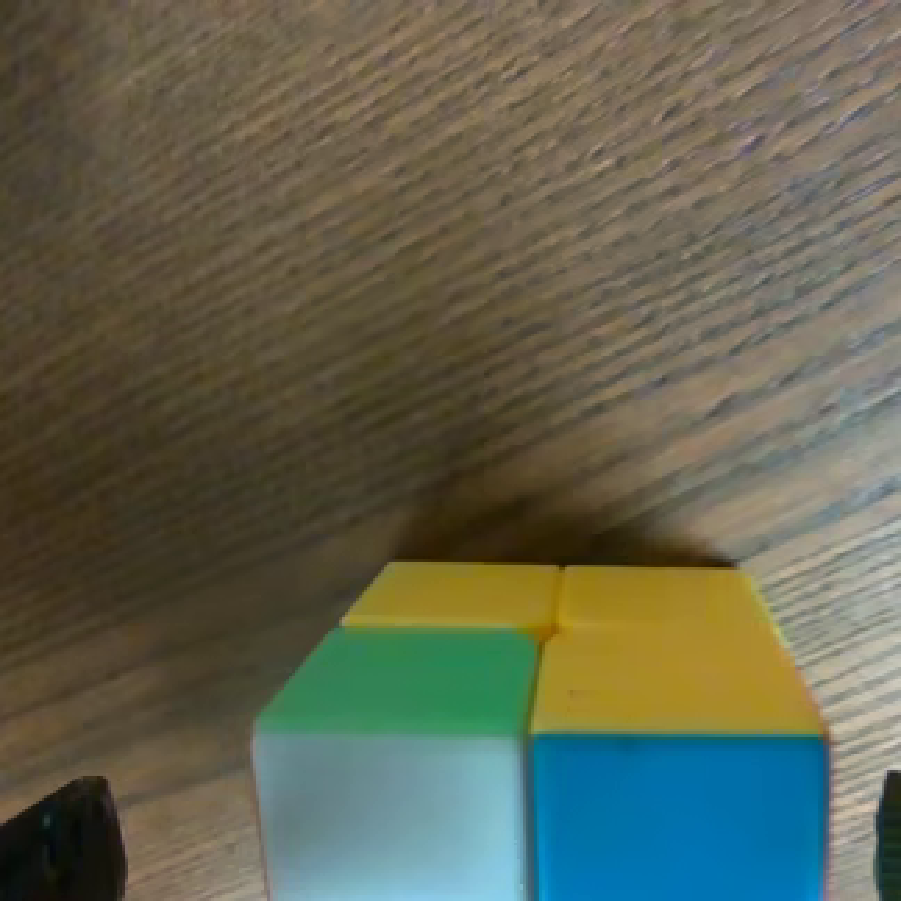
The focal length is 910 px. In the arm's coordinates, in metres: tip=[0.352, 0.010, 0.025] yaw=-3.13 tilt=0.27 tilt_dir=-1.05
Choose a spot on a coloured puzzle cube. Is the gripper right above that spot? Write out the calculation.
Coloured puzzle cube: at (543, 752)
Going straight down, the gripper lands at: (473, 828)
Error right in the image ≈ 0.008 m
Error up in the image ≈ 0.017 m
Image right, in the arm's axes = (cos(yaw), sin(yaw)) = (cos(-3.13), sin(-3.13)) = (-1.000, -0.012)
Image up, in the arm's axes = (-sin(yaw), cos(yaw)) = (0.012, -1.000)
Move = error right * image right + error up * image up = 0.008 * (-1.000, -0.012) + 0.017 * (0.012, -1.000) = (-0.008, -0.017) m
Target = tip + move = (0.352, 0.010) + (-0.008, -0.017) = (0.344, -0.007) m
Distance to move = sqrt((-0.008)^2 + (-0.017)^2) = 0.019 m
Lined up (within 0.02 m)? 0.019 < 0.02, so yes
